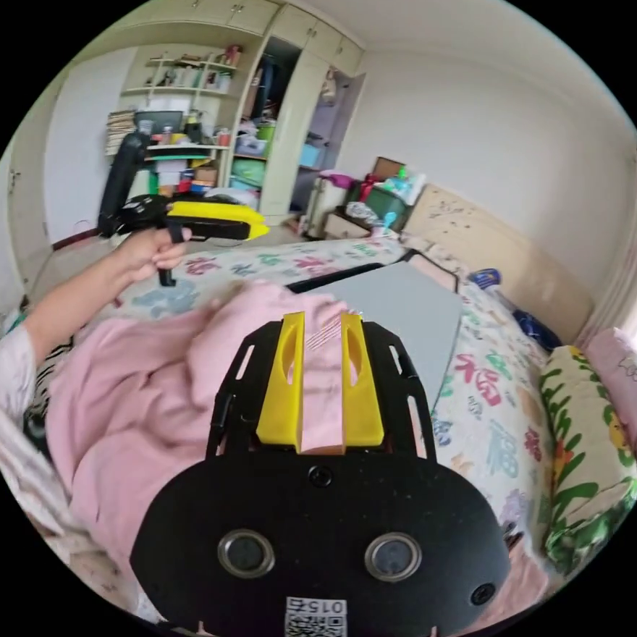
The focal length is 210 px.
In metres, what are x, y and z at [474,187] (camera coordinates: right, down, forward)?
(1.841, -1.576, 1.715)

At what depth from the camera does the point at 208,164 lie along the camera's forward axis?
2.178 meters

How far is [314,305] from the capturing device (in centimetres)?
68.0

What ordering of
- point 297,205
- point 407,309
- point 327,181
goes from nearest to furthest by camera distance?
point 407,309 → point 327,181 → point 297,205

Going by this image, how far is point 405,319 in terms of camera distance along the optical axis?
32.92 inches

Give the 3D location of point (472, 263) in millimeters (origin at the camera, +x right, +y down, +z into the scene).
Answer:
(1773, -639, 1930)

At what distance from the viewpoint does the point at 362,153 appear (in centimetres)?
245.3

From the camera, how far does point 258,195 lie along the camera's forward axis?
2.791 m

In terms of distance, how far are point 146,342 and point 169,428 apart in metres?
0.218

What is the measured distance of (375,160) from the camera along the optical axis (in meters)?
2.375

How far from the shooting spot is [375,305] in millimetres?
863

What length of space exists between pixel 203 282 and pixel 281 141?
9.423ft

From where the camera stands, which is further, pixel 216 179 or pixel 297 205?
pixel 297 205

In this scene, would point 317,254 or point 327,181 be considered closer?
point 317,254

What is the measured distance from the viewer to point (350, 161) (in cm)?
260.3

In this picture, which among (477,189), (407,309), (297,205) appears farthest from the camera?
(297,205)

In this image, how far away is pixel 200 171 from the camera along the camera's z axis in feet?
6.723

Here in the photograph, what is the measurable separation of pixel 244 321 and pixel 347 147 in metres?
3.489

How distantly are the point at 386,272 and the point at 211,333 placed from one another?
1103 mm

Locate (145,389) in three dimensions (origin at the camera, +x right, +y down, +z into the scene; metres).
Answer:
(-0.328, 0.133, 0.295)

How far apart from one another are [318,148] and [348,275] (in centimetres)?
319.6

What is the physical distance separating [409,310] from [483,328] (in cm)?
63.0

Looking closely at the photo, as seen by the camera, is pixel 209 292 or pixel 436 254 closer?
pixel 209 292
